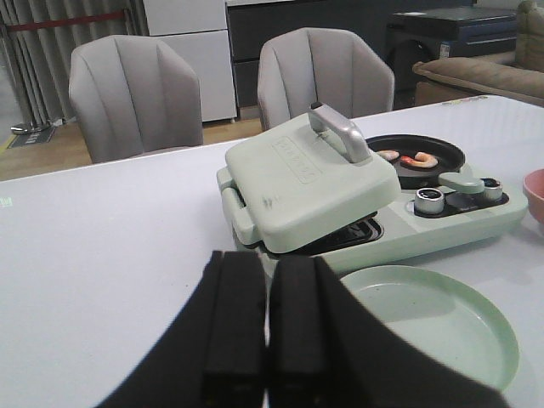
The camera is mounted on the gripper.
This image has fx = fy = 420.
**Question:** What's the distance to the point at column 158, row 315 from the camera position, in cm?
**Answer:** 47.1 cm

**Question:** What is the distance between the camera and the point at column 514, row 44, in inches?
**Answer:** 84.2 in

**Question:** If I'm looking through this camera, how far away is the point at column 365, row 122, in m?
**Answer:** 1.009 m

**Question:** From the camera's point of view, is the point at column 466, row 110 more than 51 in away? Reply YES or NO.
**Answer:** NO

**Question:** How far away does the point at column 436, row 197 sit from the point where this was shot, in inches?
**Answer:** 19.9 in

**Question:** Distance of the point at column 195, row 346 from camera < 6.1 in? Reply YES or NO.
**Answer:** YES

